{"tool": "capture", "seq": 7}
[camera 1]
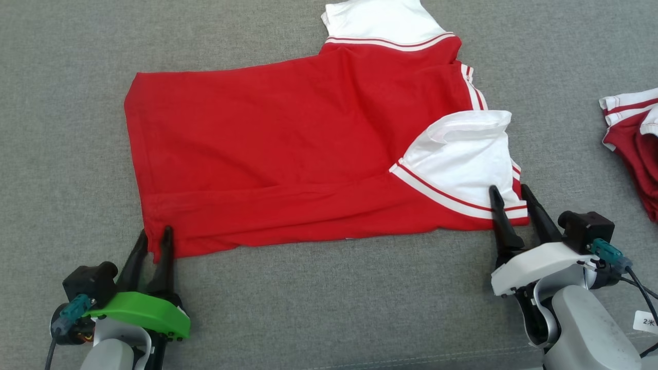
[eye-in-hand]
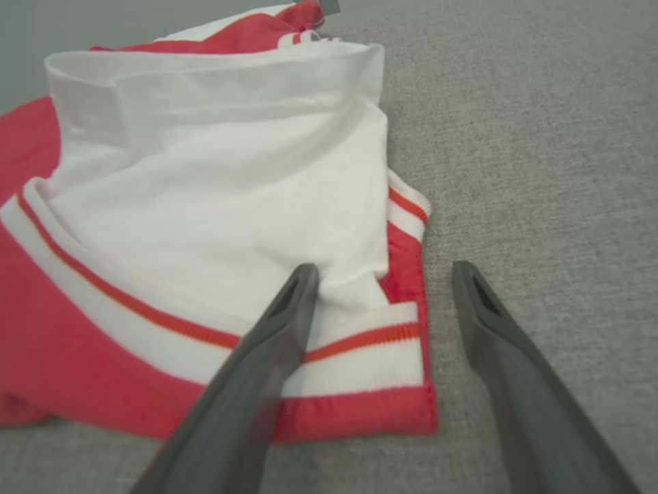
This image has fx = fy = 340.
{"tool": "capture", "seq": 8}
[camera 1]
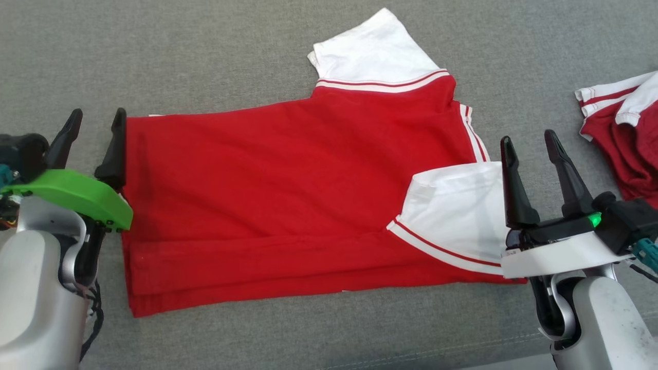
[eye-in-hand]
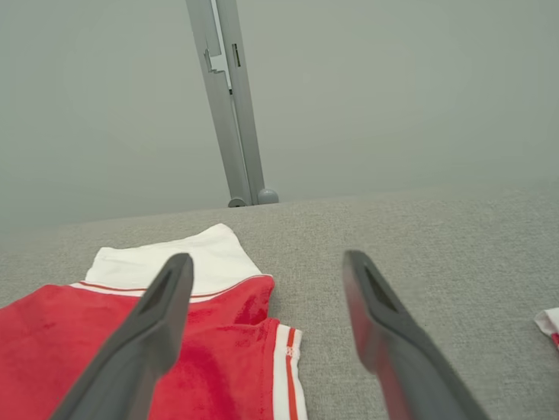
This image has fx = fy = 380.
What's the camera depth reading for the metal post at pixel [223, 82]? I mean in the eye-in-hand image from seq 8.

64.7 cm

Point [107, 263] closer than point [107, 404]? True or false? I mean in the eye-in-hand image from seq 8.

False

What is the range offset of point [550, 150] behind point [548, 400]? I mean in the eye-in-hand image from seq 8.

49.6 cm

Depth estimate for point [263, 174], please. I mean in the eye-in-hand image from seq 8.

73.1 cm

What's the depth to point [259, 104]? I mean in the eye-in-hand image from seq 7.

13.5 cm

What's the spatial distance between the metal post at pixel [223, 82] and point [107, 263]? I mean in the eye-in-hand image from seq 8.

42.8 cm

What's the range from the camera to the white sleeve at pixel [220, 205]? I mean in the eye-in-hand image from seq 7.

12.8 cm

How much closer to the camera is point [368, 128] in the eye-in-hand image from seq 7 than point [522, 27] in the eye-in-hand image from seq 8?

46.6 cm

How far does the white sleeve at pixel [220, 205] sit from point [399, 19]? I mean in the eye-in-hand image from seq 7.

19.4 cm

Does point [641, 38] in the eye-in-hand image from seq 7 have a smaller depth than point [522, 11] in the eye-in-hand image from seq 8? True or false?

True

